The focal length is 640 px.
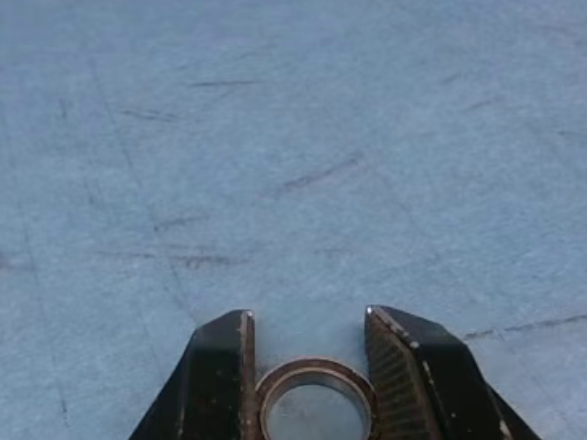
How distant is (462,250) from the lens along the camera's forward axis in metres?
0.118

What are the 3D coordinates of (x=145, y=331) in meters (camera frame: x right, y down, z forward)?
(-0.025, 0.019, 0.105)

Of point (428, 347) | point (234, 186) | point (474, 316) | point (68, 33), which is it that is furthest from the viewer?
point (68, 33)

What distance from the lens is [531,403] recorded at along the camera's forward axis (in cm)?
9.6

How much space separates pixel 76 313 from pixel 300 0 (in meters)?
0.114

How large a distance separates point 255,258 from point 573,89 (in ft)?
0.288

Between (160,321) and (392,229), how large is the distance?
0.047m

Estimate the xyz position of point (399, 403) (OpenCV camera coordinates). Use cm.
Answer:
(1.4, 2.4, 8.3)

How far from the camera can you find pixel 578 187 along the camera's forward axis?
12.9 centimetres

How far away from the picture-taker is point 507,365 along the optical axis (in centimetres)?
10.1

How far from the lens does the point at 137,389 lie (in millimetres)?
97

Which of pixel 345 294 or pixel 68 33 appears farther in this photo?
pixel 68 33

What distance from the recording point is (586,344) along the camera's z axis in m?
0.103

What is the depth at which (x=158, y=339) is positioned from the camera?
10.4 centimetres

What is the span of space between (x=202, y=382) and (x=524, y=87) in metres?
0.111

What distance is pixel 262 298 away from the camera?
0.110 meters

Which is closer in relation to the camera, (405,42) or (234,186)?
(234,186)

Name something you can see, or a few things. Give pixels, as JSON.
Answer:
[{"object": "small metal ring", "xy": [318, 421]}]
